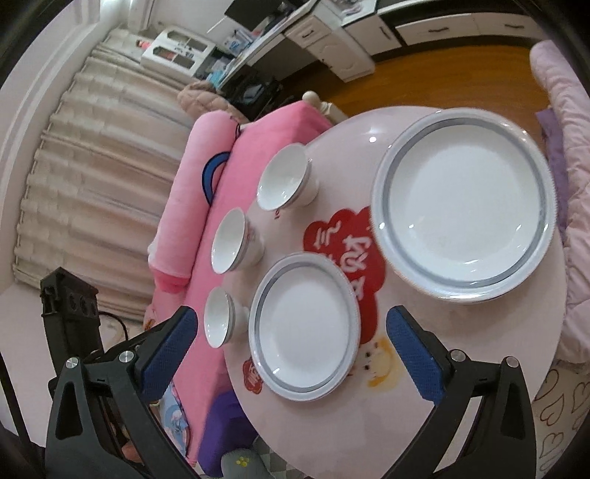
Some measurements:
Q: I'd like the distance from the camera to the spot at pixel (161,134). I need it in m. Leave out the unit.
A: 2.008
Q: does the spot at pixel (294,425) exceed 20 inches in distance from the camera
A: No.
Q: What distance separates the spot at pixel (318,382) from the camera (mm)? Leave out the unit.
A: 243
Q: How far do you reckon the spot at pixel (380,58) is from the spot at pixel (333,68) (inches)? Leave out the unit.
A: 15.7
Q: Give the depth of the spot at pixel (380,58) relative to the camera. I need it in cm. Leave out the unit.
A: 122.7
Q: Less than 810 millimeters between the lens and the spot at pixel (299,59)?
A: No.
